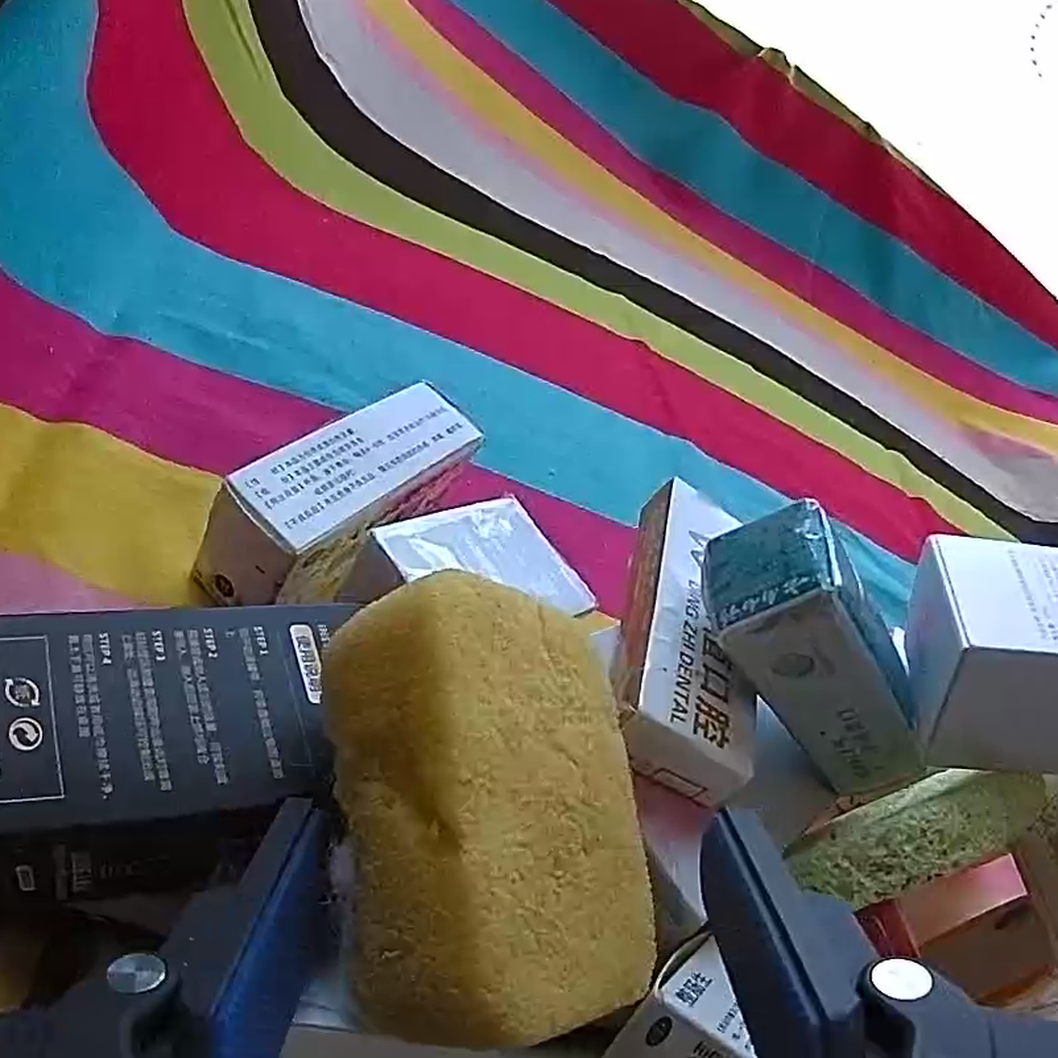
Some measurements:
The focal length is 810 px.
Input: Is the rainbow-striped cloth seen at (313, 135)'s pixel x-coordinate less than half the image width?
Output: Yes
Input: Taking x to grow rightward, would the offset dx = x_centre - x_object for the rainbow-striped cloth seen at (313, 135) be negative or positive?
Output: Positive
